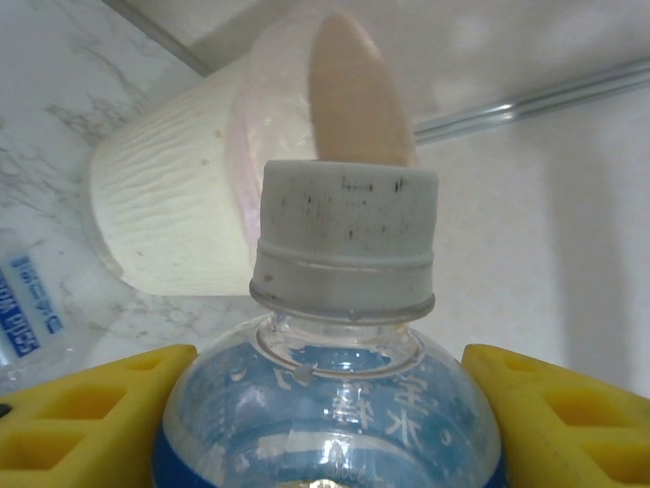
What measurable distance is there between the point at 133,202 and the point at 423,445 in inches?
14.44

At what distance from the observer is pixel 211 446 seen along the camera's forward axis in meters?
0.061

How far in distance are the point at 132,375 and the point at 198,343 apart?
0.492 metres

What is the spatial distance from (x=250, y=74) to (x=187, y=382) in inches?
10.56

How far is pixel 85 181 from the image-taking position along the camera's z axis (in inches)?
16.23

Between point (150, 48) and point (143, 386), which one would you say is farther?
point (150, 48)

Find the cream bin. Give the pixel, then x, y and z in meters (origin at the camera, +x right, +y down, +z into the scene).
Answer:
(174, 225), at (-0.131, -0.015, 0.347)

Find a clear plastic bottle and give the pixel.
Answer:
(340, 408)

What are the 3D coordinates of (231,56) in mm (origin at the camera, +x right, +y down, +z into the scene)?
(-148, -296, 631)

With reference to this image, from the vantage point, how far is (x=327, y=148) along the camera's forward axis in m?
0.517

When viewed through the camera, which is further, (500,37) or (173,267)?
(500,37)

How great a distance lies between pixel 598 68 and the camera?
2.225 ft

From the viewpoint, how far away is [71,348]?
1.282 ft

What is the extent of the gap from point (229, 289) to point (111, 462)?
0.334 m

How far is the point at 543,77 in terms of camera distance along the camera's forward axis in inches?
27.38

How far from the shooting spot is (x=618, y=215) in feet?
2.154

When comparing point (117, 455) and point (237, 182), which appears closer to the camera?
point (117, 455)

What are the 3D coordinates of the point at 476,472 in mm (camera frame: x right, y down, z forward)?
(25, 37, 63)

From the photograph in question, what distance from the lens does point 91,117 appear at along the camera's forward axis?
0.444 meters

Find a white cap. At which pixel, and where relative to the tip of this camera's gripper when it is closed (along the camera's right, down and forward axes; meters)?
(345, 239), offset (0.003, -0.030, -0.024)
